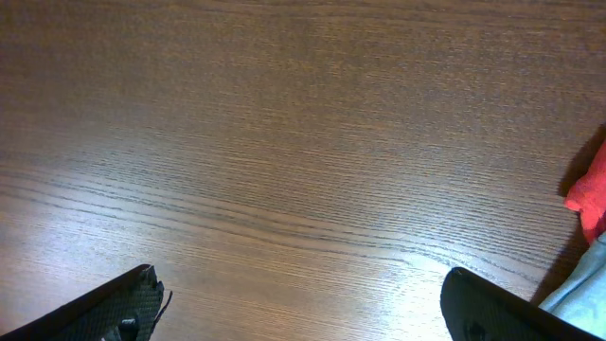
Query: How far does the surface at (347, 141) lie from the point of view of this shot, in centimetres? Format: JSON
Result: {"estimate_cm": 21.4}
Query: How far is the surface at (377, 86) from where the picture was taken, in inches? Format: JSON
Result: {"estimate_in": 7.9}
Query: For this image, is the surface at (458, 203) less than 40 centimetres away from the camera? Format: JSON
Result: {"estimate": true}
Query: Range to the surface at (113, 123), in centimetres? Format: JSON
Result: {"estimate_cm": 23.9}
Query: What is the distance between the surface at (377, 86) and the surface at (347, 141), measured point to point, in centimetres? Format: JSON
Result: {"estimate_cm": 4.1}
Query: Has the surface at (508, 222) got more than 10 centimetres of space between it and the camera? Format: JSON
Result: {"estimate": true}
